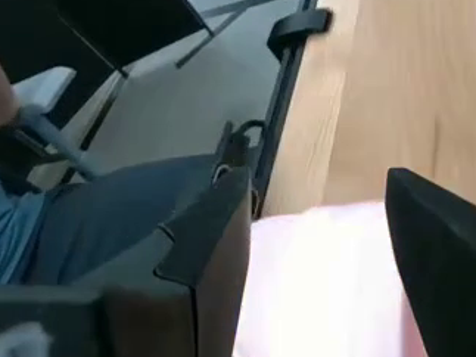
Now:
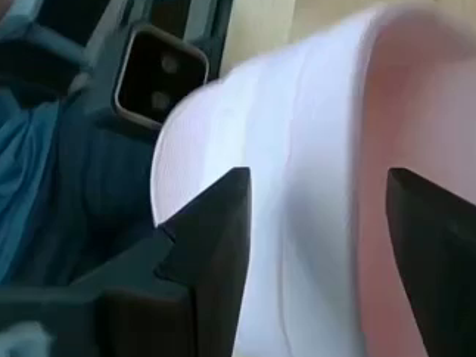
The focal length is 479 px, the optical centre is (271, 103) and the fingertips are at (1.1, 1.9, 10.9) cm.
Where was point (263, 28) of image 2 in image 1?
[301, 180]
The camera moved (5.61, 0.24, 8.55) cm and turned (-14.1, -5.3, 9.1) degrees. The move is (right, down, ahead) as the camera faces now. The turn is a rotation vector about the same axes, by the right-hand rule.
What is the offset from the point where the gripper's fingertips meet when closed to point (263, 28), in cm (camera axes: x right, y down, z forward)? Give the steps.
Match in image 1: (301, 180)
Lens distortion: small
With the camera's turn undone = (301, 180) rotated by (14.1, 5.3, -9.1) degrees = (348, 53)
Shift in x = 348 - 263 = 85 px
Pixels from centre = 348 - 271 = 77 px
Depth = (focal length * move right - pixels from centre * move ahead) / shift = (479 * 5.61 - 77 * 8.55) / 85 = (2687.19 - 658.35) / 85 = 2028.84 / 85 = 23.9 cm
Right of the camera = (x - centre x) * depth / focal length = (263 - 271) * 23.9 / 479 = -0.4 cm
Down from the camera = (y - centre y) * depth / focal length = (28 - 103) * 23.9 / 479 = -3.7 cm
Offset = (right, down, depth) - fingertips = (-0.4, -3.7, 23.9) - (1.1, 1.9, 10.9) = (-1.5, -5.6, 13.0) cm
Between the fingers? no
